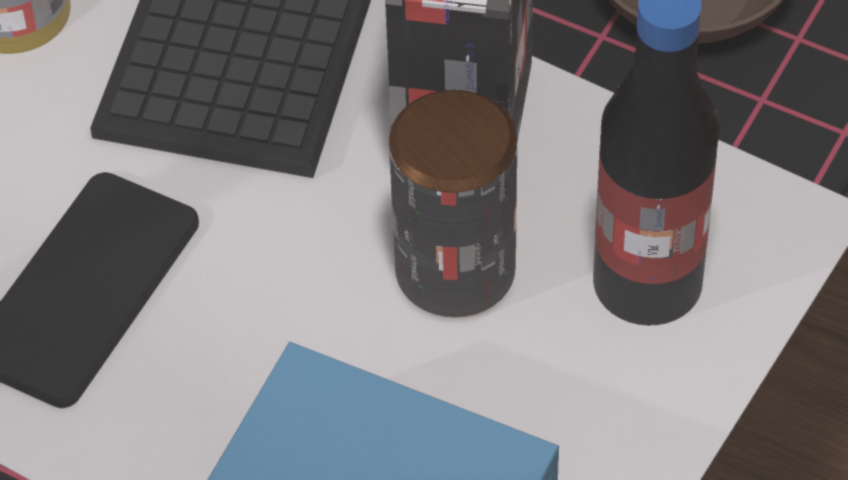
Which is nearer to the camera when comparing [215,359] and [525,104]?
[215,359]

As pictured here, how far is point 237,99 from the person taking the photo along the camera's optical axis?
1.583 meters

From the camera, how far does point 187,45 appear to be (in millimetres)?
1608

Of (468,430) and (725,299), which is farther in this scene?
(725,299)

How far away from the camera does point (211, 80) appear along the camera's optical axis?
62.67 inches

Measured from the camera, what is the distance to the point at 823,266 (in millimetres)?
1529

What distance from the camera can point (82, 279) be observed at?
152.4cm

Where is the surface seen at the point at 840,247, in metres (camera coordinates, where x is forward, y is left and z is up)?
(1.537, -0.229, -0.004)

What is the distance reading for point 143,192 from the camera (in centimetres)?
155.8

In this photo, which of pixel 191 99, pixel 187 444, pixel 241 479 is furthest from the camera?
pixel 191 99

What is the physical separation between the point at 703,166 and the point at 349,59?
11.08 inches

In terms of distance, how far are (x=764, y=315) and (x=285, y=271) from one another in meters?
0.262

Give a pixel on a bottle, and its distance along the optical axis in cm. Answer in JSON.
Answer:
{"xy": [656, 173], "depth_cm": 139.8}

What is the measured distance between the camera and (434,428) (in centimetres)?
139.4

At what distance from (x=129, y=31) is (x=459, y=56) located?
0.244 meters

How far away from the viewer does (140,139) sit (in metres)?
1.578

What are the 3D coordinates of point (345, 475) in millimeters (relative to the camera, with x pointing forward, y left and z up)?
(1379, 39, -116)

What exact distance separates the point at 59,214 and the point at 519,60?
27.1cm
